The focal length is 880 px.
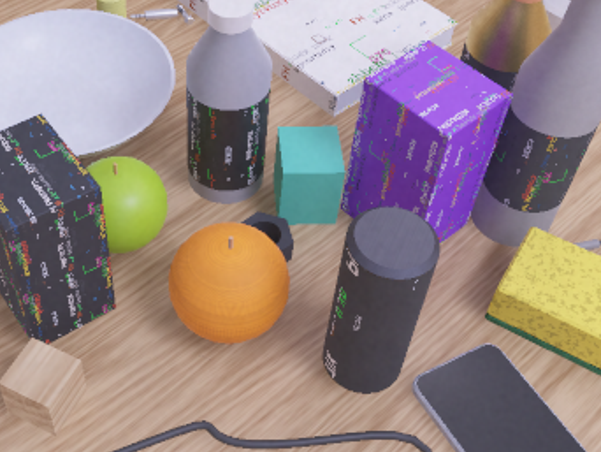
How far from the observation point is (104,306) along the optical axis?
0.606m

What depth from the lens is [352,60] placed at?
0.774 m

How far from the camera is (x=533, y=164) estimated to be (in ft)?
2.035

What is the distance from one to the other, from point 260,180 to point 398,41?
0.200 meters

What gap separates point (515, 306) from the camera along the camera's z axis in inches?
24.21

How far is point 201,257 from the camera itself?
1.845 feet

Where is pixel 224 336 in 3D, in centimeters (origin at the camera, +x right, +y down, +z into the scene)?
(-5.0, 7.2, 57.1)

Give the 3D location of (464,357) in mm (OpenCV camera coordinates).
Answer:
(109, 88, 609)

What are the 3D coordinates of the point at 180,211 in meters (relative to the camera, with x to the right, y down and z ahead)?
(-0.093, -0.011, 0.679)

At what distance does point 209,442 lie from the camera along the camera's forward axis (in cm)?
55.9

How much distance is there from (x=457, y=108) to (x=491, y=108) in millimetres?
22

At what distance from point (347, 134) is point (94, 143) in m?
0.211

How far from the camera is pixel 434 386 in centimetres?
59.2

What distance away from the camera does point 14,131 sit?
0.541 m

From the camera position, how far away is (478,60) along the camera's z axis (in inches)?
26.59
